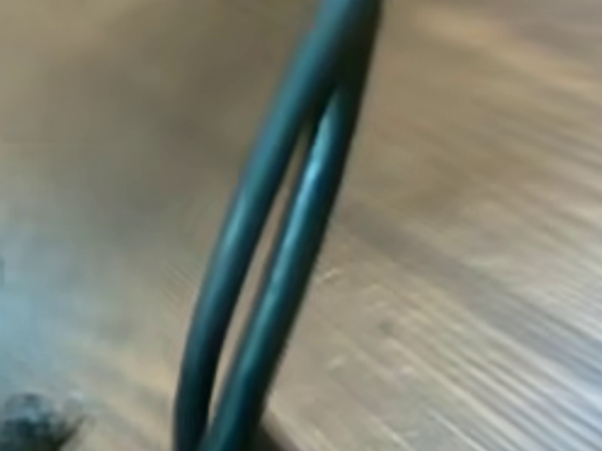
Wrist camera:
Pixel column 469, row 71 or pixel column 88, row 321: which one is nearer the camera?
Answer:
pixel column 469, row 71
Looking at this photo, what's the depth of pixel column 493, row 214? A rough figure will do.
Answer:
Estimated at 25 centimeters.
Is it pixel column 151, row 61 or pixel column 515, row 112 that's closer to the camera?
Answer:
Pixel column 515, row 112.
Give the depth of pixel column 358, row 386 relative to the camera. A rough figure will do.
Answer:
Close to 26 centimeters.
Tell me the distance from the viewpoint to pixel column 394, row 423. A rough figure will do.
Answer:
Maybe 25 centimeters.
Pixel column 469, row 71 from pixel column 358, row 386, distance? A rough figure will do.
Answer:
I'd say 11 centimeters.
